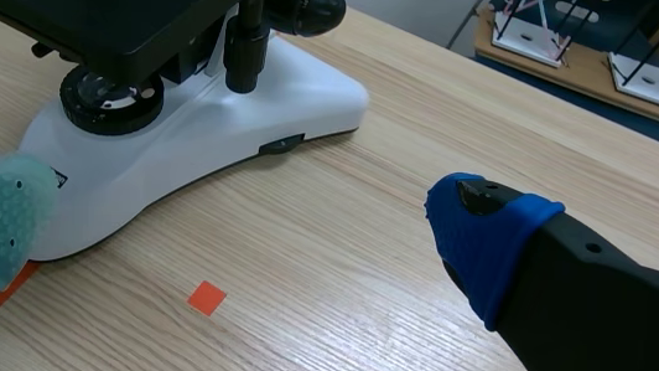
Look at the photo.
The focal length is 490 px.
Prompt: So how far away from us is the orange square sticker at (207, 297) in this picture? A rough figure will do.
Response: About 33 cm from the camera.

